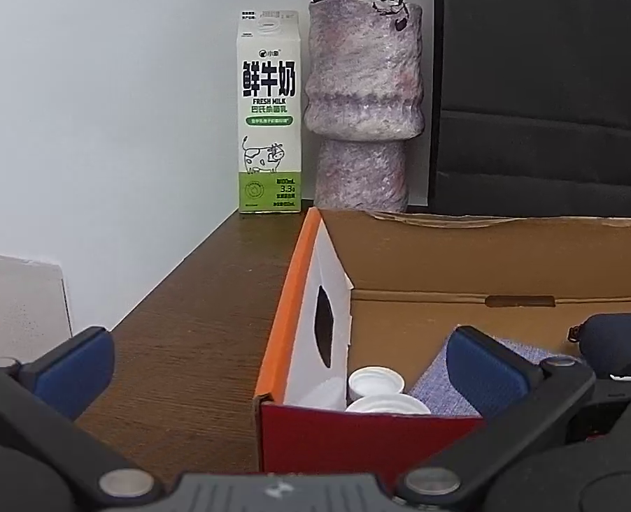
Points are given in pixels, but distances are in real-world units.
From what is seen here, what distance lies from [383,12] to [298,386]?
1.333 ft

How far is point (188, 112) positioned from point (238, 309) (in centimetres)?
39.2

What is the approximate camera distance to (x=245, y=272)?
446 millimetres

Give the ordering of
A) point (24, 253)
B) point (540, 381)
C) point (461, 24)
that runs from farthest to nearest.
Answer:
point (24, 253) → point (461, 24) → point (540, 381)

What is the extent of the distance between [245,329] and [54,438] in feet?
0.938

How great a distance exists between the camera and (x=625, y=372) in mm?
249

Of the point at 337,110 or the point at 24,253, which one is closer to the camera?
the point at 337,110

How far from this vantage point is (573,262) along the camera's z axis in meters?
0.370

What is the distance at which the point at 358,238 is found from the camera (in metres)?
0.376

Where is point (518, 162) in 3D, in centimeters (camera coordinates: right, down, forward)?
(21.4, -9.4, 51.6)

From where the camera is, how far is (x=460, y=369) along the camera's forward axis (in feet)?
0.429

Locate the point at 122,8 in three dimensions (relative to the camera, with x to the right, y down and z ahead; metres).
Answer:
(-0.269, -0.343, 0.636)

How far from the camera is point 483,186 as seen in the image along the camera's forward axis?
529mm

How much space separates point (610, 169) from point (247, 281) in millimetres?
397

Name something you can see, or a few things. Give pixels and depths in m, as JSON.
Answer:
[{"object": "milk carton", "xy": [270, 112], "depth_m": 0.558}, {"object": "black paper bag", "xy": [545, 77], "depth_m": 0.483}]

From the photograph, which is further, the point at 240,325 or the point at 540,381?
the point at 240,325

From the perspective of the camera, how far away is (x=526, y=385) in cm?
9.9

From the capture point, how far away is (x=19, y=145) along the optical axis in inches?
29.15
